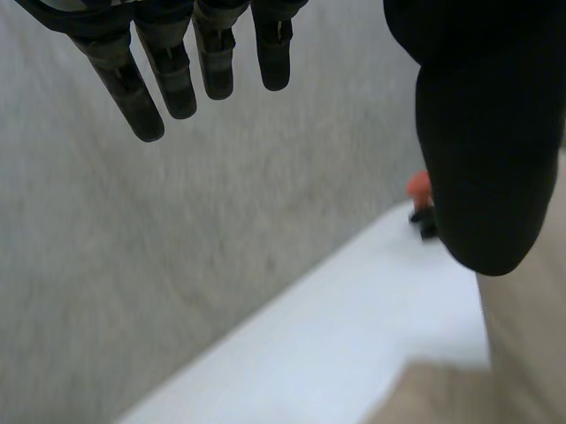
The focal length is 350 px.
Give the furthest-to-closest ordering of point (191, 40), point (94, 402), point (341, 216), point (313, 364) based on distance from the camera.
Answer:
point (341, 216) → point (191, 40) → point (94, 402) → point (313, 364)

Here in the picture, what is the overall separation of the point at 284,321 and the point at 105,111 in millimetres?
519

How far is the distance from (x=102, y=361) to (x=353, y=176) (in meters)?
0.71

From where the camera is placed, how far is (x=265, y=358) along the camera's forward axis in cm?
54.1

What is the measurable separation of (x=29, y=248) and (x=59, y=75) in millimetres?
315

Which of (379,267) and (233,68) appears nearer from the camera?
(379,267)

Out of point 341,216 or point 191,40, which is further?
point 341,216

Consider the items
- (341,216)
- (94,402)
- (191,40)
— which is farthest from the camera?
(341,216)

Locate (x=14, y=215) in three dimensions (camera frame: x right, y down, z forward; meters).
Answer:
(-0.442, 0.000, 0.564)

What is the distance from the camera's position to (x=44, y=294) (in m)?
0.57

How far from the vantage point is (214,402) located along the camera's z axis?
492 millimetres

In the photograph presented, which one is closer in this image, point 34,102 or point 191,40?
point 34,102

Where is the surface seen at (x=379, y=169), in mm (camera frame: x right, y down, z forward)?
(275, -132, 996)

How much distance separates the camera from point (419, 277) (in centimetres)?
53.6

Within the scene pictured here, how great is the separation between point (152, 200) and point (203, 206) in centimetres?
10.2

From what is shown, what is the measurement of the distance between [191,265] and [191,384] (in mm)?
220

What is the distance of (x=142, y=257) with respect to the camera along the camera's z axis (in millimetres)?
654

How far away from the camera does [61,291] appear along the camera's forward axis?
0.58 metres

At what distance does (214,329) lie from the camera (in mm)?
702

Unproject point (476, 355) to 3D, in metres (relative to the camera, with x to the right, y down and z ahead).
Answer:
(0.188, 0.138, 0.337)

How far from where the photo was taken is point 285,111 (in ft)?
2.82

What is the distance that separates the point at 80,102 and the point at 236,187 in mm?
336

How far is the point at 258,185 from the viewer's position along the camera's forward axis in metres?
0.80
